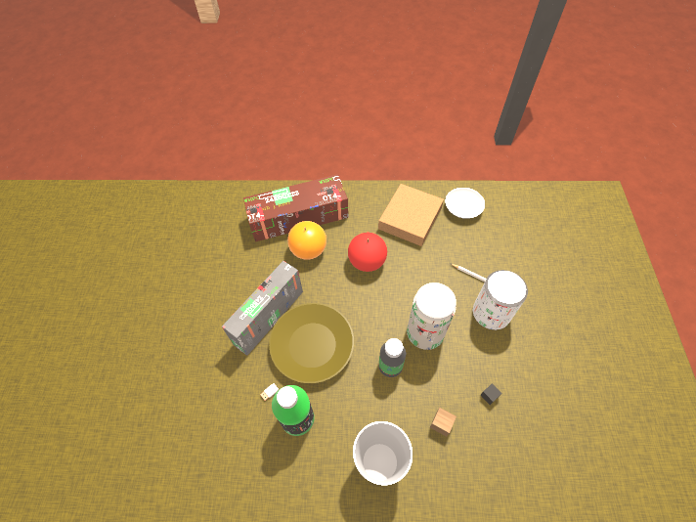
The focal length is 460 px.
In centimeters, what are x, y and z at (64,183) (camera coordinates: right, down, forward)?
(-70.3, -19.3, 110.9)

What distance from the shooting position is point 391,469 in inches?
29.90

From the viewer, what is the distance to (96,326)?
90.6 cm

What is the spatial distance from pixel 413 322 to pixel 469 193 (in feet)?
1.284

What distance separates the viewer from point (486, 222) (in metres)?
1.023

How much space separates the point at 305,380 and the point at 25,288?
64.4cm

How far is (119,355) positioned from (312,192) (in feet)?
1.665

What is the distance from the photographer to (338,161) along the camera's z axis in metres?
2.270

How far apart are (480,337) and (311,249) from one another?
1.223ft

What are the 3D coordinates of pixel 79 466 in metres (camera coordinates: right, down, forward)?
(-0.459, 0.352, 0.771)

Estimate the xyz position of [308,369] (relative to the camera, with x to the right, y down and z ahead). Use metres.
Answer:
(-0.074, 0.201, 0.849)

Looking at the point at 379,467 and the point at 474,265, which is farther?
the point at 474,265

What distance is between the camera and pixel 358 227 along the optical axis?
3.354 feet

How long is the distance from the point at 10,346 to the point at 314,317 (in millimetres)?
606

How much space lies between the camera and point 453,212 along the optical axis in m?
1.012

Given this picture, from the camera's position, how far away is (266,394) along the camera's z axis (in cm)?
82.5

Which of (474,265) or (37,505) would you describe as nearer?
(37,505)

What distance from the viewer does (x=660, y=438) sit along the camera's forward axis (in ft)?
2.569

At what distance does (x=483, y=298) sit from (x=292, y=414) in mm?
394

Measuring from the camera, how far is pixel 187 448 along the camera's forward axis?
0.785 meters
